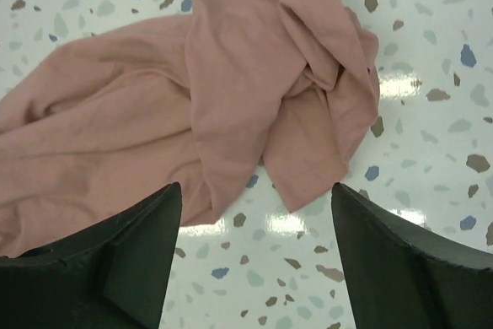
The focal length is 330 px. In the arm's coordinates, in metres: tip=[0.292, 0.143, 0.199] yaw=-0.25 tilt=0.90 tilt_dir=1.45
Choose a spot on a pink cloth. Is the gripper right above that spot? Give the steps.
Pink cloth: at (142, 106)
Going straight down, the gripper lands at: (288, 172)
Offset right in the picture ≈ -0.138 m
Offset up in the picture ≈ 0.064 m
Picture right, in the arm's axes = (cos(yaw), sin(yaw)) = (cos(-0.25), sin(-0.25)) = (0.969, -0.247)
Picture up, in the arm's axes = (-sin(yaw), cos(yaw)) = (0.247, 0.969)
Move = offset right × picture right + offset up × picture up = -0.138 × (0.969, -0.247) + 0.064 × (0.247, 0.969) = (-0.118, 0.096) m
New position = tip + move = (0.292, 0.143) + (-0.118, 0.096) = (0.174, 0.239) m
Distance to move = √((-0.118)² + 0.096²) = 0.152 m
Lined up (within 0.02 m)? 0.152 ≥ 0.02, so no
